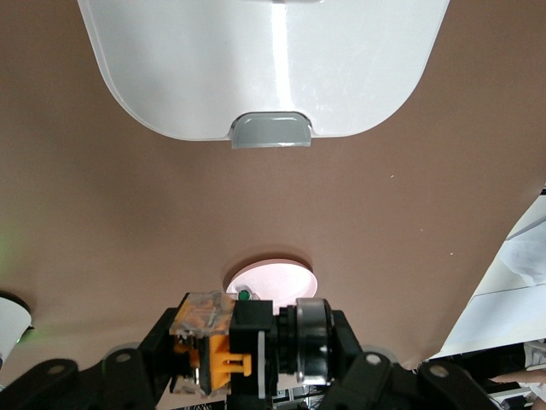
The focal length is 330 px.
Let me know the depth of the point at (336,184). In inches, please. 20.3 in
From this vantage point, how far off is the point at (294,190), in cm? 51.2 cm
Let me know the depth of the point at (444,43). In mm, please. 391 mm
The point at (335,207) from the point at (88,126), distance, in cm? 37.3 cm
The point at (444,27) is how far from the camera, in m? 0.378 m
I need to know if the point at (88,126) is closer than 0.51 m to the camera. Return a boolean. True
